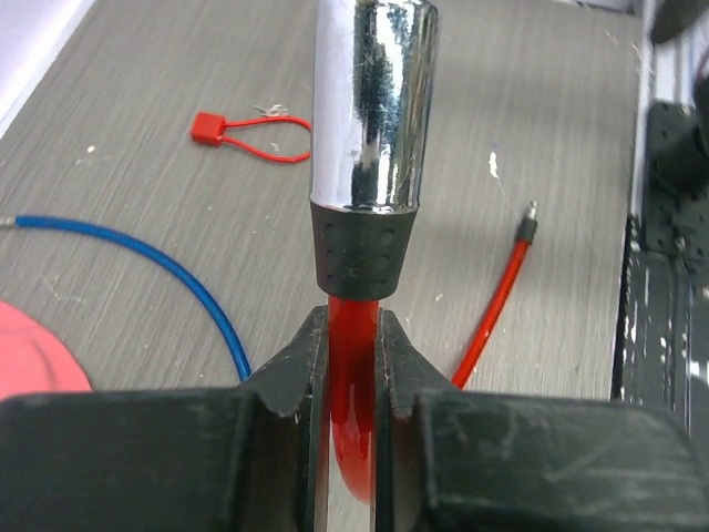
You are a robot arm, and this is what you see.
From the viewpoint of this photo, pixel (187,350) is 41.5 cm away.
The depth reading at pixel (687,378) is 40.8 cm.
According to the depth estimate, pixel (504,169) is 48.8 cm from the camera.
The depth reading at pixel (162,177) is 47.9 cm.
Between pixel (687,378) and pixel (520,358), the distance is 15.9 cm.
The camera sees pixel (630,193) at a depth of 47.9 cm.
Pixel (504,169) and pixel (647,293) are 19.5 cm apart.
